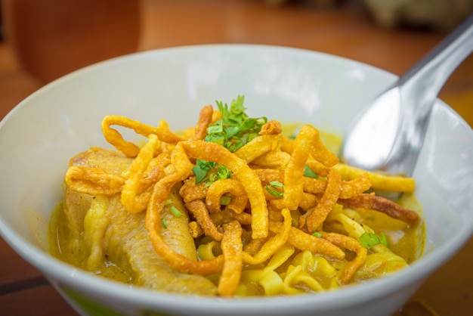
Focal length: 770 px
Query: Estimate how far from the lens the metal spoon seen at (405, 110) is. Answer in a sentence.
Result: The camera is separated from the metal spoon seen at (405, 110) by 28.6 centimeters.
